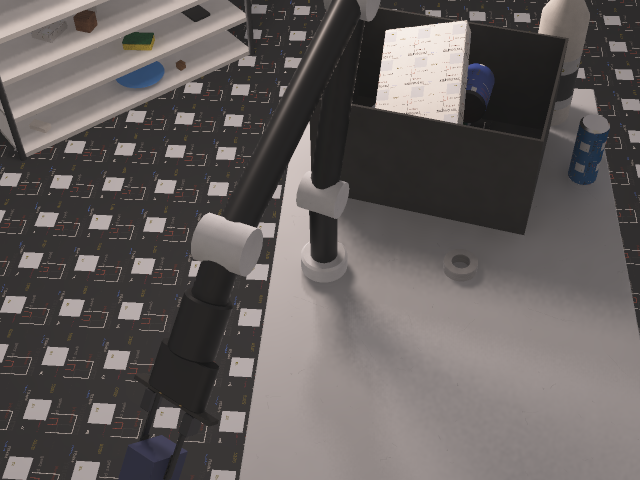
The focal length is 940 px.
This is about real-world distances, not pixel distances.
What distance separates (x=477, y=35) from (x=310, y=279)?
1.866 feet

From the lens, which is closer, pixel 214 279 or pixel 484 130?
pixel 214 279

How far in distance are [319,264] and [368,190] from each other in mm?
205

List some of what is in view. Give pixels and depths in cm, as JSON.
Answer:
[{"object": "book", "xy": [426, 71], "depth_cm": 168.4}]

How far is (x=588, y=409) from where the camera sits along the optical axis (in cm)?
143.8

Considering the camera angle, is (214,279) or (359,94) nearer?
(214,279)

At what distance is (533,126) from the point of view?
1.882m

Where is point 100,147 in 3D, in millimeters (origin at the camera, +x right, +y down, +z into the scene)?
(-705, -297, 3036)

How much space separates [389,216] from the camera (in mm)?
1727

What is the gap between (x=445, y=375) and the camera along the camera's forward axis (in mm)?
1485

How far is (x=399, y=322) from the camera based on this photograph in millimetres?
1558

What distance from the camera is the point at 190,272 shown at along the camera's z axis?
2.662m

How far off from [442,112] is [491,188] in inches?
6.16

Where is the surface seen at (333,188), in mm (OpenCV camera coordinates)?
(21, -81, 1486)

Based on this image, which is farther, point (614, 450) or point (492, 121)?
point (492, 121)

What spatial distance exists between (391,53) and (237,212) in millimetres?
705

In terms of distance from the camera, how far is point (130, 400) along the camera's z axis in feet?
7.783

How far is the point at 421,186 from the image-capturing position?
168.3cm
